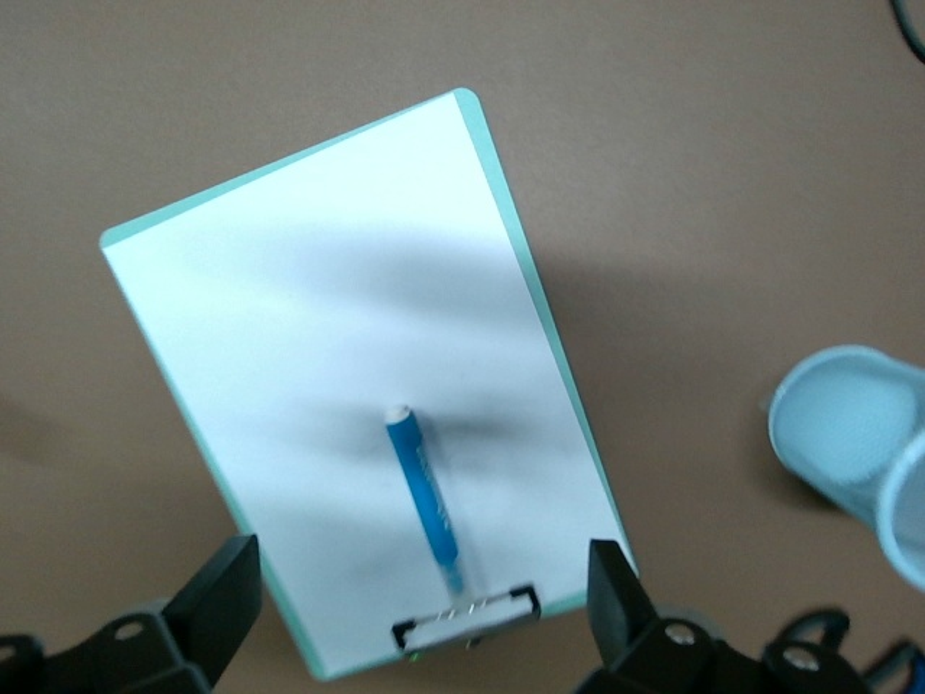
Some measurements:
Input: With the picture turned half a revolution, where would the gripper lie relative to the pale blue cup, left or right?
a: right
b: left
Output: a
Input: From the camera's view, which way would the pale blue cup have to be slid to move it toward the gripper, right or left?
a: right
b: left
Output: b
